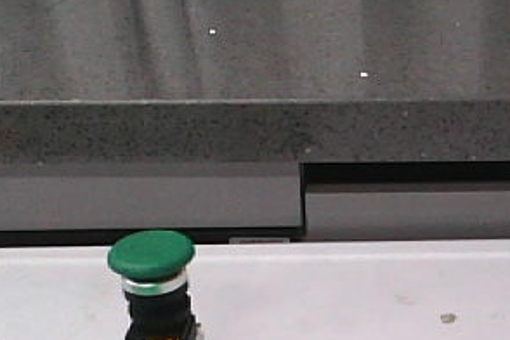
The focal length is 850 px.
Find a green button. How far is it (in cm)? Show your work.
Position in the image: (155, 254)
Edges: (107, 260), (194, 251)
Size in the image = √((194 − 107)² + (260 − 251)²) = 87 px
True size ≈ 3.8 cm
Depth = focal length × true size / size in the image = 850 × 3.8 / 87 = 37.1 cm
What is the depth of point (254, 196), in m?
0.551
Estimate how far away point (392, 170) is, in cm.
55.5
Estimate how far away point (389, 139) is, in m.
0.514
